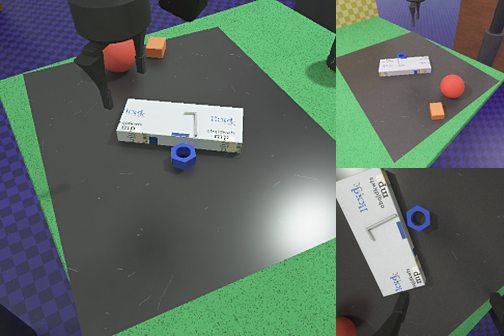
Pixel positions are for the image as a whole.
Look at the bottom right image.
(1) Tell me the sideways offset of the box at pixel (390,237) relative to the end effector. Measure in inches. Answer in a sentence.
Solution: The left-right offset of the box at pixel (390,237) with respect to the end effector is 3.0 inches to the left.
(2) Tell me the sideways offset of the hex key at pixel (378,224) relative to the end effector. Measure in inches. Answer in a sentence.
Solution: The left-right offset of the hex key at pixel (378,224) with respect to the end effector is 3.6 inches to the left.
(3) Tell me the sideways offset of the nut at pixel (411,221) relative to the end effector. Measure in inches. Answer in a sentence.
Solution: The left-right offset of the nut at pixel (411,221) with respect to the end effector is 1.8 inches to the left.
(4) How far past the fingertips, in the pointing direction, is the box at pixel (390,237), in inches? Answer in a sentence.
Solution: The forward distance from the fingertips along the gripper's axis to the box at pixel (390,237) is 4.4 inches.
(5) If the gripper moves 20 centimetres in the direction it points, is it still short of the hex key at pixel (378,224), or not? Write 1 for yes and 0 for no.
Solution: 0
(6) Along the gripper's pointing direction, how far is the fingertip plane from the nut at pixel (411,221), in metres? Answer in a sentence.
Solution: The along-axis distance from the fingertips to the nut at pixel (411,221) works out to 0.118 metres.
